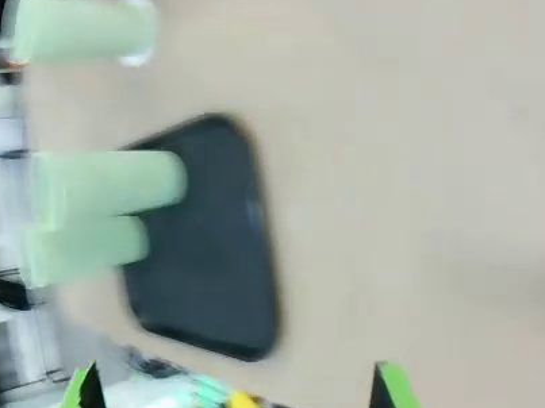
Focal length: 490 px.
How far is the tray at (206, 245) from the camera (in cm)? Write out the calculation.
True span ≈ 26.6 cm
Edges: (182, 125), (209, 350)
Span in the image = √((209 - 182)² + (350 - 125)²) = 227 px
Distance from the camera = focal length × true span / span in the image = 490 × 26.6 / 227 = 57.4 cm
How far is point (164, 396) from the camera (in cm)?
96.1
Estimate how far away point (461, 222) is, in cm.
31.7
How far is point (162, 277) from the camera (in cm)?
65.4
